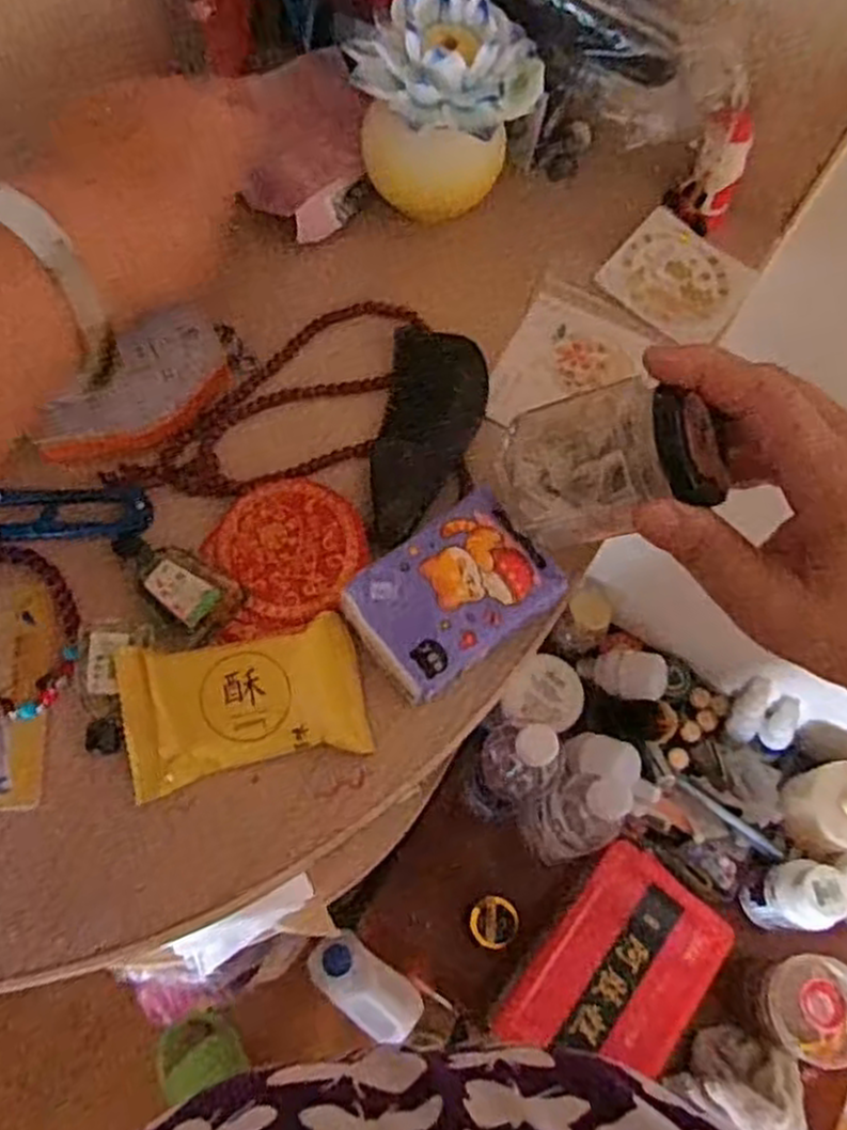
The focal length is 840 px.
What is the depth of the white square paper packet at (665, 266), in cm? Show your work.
Opposite edges: (622, 242), (732, 321)
Actual size ≈ 6.7 cm
Size in the image = √((732 - 622)² + (321 - 242)²) = 135 px
Distance = focal length × actual size / size in the image = 840 × 6.7 / 135 = 41.7 cm
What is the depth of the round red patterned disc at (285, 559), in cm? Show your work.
Opposite edges: (204, 562), (364, 521)
Actual size ≈ 6.7 cm
Size in the image = √((364 - 204)² + (562 - 521)²) = 165 px
Distance = focal length × actual size / size in the image = 840 × 6.7 / 165 = 34.1 cm
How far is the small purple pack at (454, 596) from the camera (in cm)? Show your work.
Opposite edges: (371, 653), (526, 539)
Actual size ≈ 7.4 cm
Size in the image = √((526 - 371)² + (653 - 539)²) = 192 px
Distance = focal length × actual size / size in the image = 840 × 7.4 / 192 = 32.4 cm
